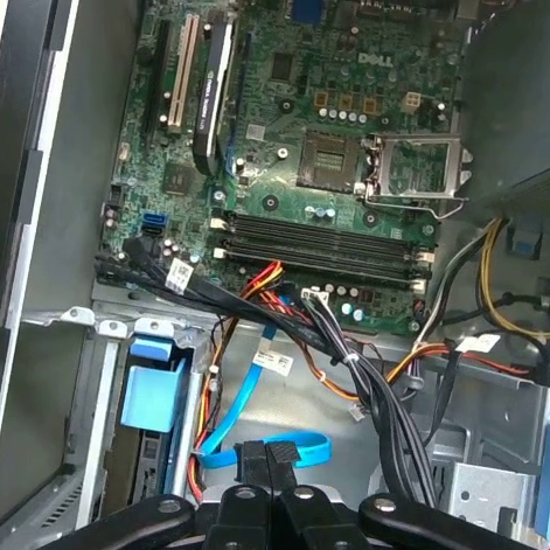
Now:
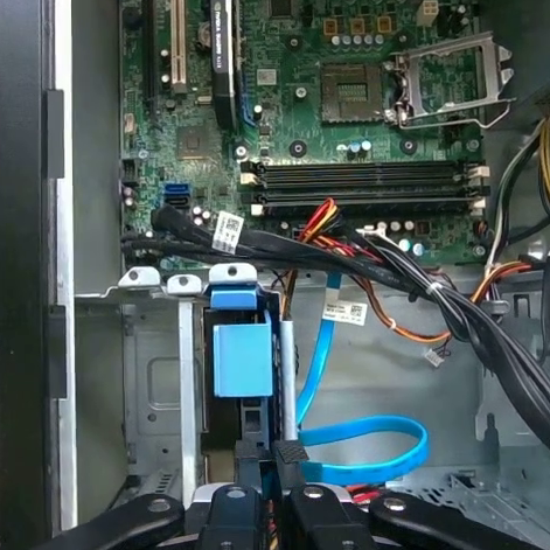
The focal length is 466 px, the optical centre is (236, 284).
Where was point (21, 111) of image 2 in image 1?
[4, 165]
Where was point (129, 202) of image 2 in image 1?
[109, 223]
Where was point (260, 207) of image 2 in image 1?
[222, 252]
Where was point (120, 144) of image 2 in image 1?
[114, 167]
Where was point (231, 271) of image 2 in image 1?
[154, 325]
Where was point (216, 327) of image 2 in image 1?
[133, 368]
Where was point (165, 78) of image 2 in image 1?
[163, 118]
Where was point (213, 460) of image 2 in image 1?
[112, 474]
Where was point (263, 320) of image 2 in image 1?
[175, 369]
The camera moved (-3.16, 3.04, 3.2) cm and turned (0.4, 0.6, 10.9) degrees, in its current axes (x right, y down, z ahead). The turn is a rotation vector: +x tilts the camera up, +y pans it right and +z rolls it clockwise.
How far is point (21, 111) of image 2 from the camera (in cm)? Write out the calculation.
Same point in image 1: (4, 165)
Lens distortion: small
Corrected for the turn = (4, 165) rotated by (-0.4, -0.6, -10.9) degrees = (-20, 214)
Disparity in y = 214 − 111 = 103 px
Pixels from centre = 214 − 284 = -70 px
Depth = (focal length × move down − pixels from centre × move ahead) / disparity = (466 × 3.04 − (-70) × 3.2) / 103 = (1416.64 − (-224)) / 103 = 1640.64 / 103 = 15.9 cm
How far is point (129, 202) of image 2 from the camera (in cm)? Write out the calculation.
Same point in image 1: (109, 223)
Lens distortion: small
Corrected for the turn = (109, 223) rotated by (-0.4, -0.6, -10.9) degrees = (95, 252)
Disparity in y = 252 − 202 = 50 px
Pixels from centre = 252 − 284 = -32 px
Depth = (focal length × move down − pixels from centre × move ahead) / disparity = (466 × 3.04 − (-32) × 3.2) / 50 = (1416.64 − (-102.4)) / 50 = 1519.04 / 50 = 30.4 cm
